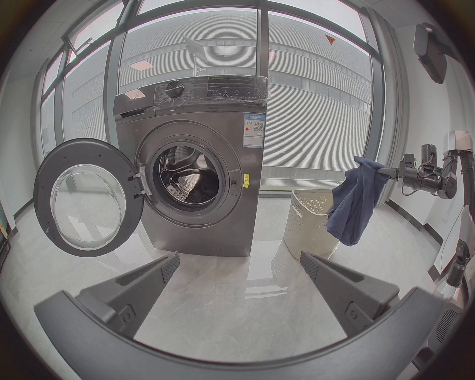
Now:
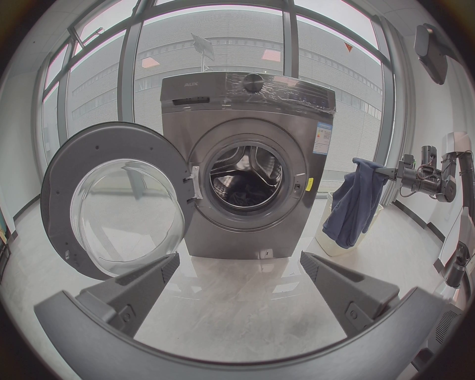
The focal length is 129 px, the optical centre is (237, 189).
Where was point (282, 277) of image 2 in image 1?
[236, 276]
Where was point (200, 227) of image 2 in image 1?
[155, 220]
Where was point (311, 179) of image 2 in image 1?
[247, 175]
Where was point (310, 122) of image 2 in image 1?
[235, 115]
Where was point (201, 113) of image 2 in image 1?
[140, 122]
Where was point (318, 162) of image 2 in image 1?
[252, 157]
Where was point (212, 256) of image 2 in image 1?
[172, 249]
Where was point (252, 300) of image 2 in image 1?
[200, 294]
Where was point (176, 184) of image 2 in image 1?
[122, 182]
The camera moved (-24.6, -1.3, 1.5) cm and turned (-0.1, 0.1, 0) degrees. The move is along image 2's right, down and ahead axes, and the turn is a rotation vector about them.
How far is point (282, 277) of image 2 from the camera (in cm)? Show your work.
In image 1: (236, 276)
Lens distortion: too large to triangulate
Depth ≈ 56.9 cm
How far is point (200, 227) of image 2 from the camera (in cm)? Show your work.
In image 1: (155, 220)
Lens distortion: too large to triangulate
Depth ≈ 55.1 cm
